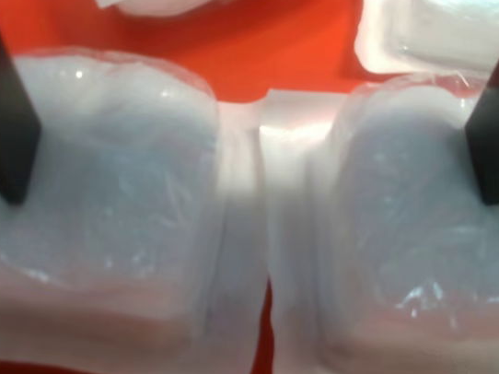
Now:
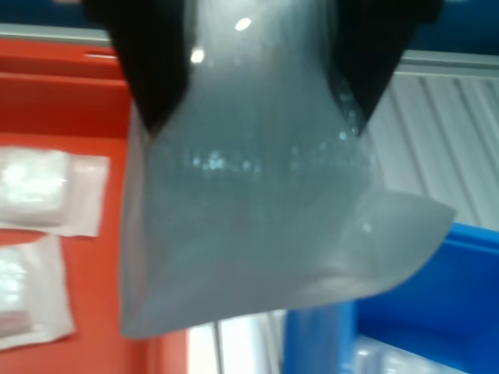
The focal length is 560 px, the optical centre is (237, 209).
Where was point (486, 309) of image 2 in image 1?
out of view
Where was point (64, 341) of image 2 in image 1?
out of view
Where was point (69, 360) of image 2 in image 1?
out of view
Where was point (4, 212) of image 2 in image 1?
[457, 24]
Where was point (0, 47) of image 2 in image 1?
out of view
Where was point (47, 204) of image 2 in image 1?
out of view
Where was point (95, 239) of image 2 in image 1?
out of view
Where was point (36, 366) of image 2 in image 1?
out of view
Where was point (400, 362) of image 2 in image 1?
out of view
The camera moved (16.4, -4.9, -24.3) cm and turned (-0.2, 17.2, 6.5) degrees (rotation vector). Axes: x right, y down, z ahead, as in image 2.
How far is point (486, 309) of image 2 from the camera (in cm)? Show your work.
Match in image 1: out of view, so can't triangulate
Depth by eye ≈ 38.0 cm
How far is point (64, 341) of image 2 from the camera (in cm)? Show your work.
Match in image 1: out of view, so can't triangulate
Depth by eye ≈ 36.3 cm
